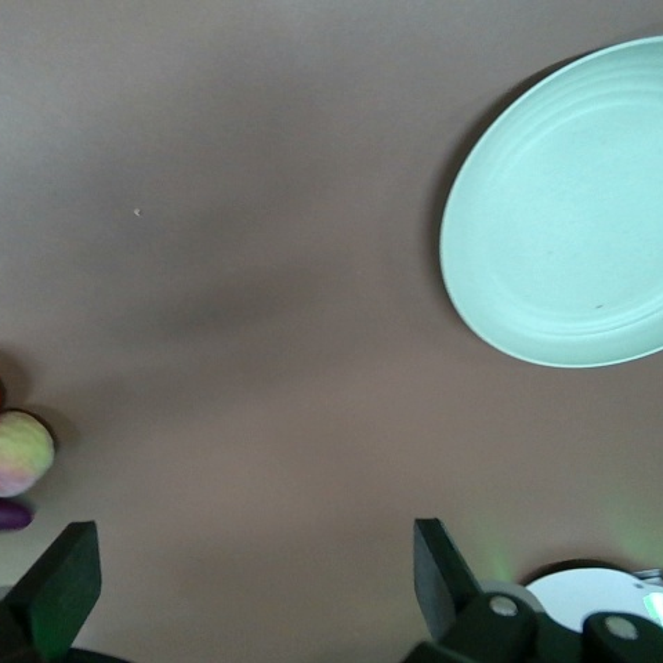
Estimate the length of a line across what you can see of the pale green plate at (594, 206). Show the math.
Physical size ≈ 22.1 cm
Edges: (584, 57), (584, 368)
Size in the image = 368 - 57 = 311 px
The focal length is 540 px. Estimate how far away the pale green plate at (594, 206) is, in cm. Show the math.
Depth = focal length · physical size / size in the image = 540 · 22.1 / 311 = 38.4 cm
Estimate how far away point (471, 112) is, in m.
0.342
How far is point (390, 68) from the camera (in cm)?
33.2
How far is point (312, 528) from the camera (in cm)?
57.2
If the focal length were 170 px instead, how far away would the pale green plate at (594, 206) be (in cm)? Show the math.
Depth = focal length · physical size / size in the image = 170 · 22.1 / 311 = 12.1 cm
